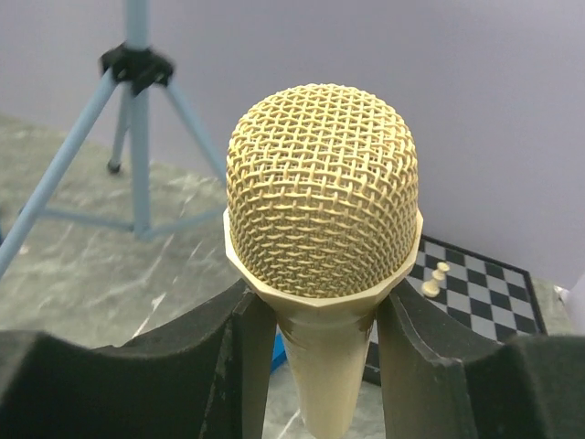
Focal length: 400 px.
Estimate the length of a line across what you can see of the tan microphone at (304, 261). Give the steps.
Actual size: about 4.4 cm
Opposite edges: (231, 261), (414, 261)
Size in pixels = 414 - 231 = 183 px
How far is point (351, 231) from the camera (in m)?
0.080
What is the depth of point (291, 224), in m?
0.078
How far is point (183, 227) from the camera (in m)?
0.557
